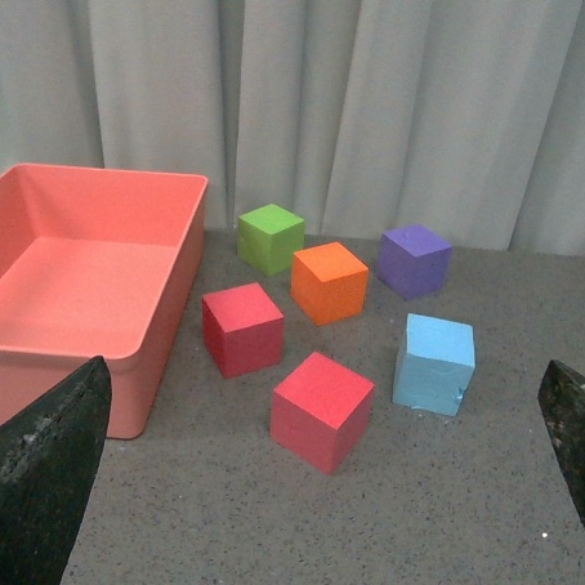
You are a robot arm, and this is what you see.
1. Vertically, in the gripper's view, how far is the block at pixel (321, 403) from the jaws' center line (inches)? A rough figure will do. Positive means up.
-8
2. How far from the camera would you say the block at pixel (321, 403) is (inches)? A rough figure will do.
16
